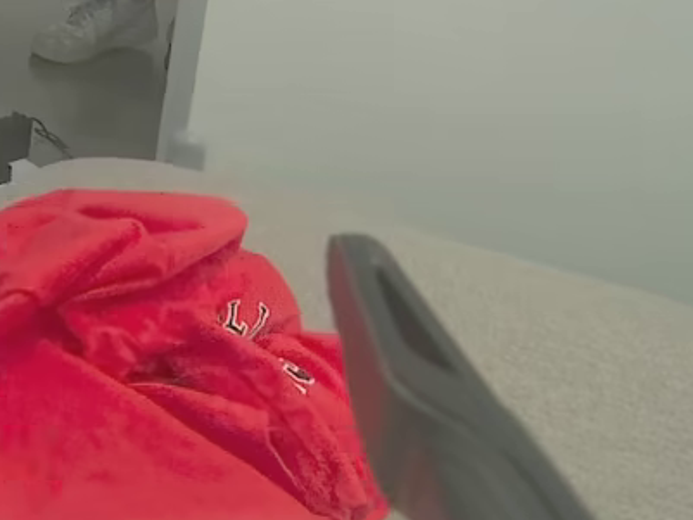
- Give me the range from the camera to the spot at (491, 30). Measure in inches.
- 29.5 in
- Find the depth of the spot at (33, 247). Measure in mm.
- 273 mm
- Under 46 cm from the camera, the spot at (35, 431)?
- Yes
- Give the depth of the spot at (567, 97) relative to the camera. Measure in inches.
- 30.0 in
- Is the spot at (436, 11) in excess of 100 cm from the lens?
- No
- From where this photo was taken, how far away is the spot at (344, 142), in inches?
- 32.6 in
